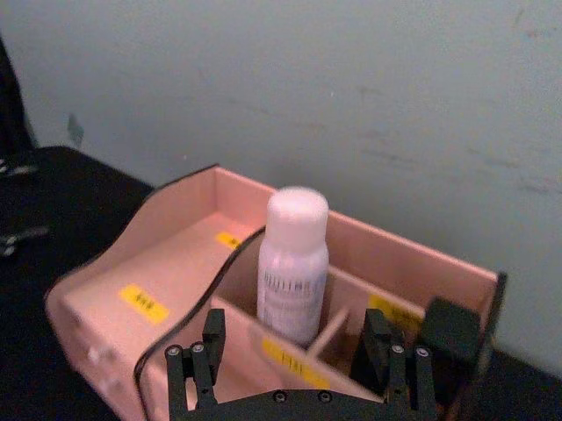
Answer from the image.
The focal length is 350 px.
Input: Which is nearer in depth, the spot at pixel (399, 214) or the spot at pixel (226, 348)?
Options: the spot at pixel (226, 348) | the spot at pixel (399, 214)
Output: the spot at pixel (226, 348)
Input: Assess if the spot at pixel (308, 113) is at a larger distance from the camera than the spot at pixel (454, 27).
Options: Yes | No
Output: Yes
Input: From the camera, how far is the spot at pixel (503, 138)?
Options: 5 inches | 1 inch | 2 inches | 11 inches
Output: 11 inches
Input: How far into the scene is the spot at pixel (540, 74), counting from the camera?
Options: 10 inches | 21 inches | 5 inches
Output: 10 inches
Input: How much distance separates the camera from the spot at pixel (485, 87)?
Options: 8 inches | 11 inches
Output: 11 inches
